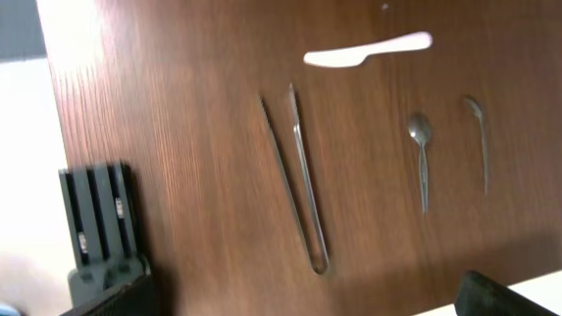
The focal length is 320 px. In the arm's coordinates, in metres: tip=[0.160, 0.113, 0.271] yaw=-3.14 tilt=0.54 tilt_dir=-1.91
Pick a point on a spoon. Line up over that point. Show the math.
Spoon: pixel (420, 131)
Where the gripper would land: (259, 217)
Offset right in the image ≈ 0.206 m
Offset up in the image ≈ 0.114 m
Image right, in the arm's axes = (cos(yaw), sin(yaw)) = (cos(-3.14), sin(-3.14)) = (-1.000, -0.002)
Image up, in the arm's axes = (-sin(yaw), cos(yaw)) = (0.002, -1.000)
Move = offset right × image right + offset up × image up = 0.206 × (-1.000, -0.002) + 0.114 × (0.002, -1.000) = (-0.206, -0.114) m
New position = tip + move = (0.160, 0.113) + (-0.206, -0.114) = (-0.046, -0.001) m
Distance to move = √((-0.206)² + (-0.114)²) = 0.235 m
Already lined up (within 0.02 m)? 0.235 ≥ 0.02, so no
